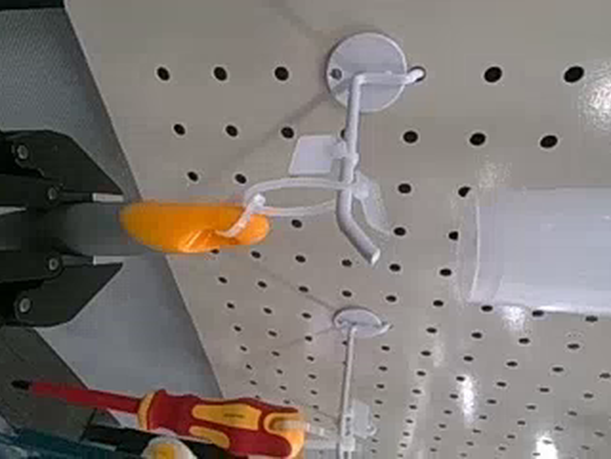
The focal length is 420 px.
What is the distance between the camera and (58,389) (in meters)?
0.263

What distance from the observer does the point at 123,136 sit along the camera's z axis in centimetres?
22.1

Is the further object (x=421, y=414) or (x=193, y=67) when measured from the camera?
(x=421, y=414)

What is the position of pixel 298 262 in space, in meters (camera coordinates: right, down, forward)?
(-0.004, 0.021, 0.261)

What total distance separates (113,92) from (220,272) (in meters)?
0.132

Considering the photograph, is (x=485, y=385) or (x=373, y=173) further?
(x=485, y=385)

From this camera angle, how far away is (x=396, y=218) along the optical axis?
22.4 cm

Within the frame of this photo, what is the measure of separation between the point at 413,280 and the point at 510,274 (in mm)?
155

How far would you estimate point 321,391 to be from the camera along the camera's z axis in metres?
0.369

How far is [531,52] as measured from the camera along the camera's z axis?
0.521 feet

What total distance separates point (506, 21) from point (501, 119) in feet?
0.128

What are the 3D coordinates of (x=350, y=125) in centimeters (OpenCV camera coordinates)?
(1.5, -3.6, 14.4)

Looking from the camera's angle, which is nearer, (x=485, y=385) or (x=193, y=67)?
(x=193, y=67)

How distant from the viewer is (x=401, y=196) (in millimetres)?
213

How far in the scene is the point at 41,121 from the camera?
0.263m

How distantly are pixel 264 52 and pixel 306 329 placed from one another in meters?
0.201

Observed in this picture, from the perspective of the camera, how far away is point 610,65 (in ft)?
0.516

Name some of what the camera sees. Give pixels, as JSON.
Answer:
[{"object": "orange handle", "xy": [199, 224]}, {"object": "hook", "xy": [363, 87]}]
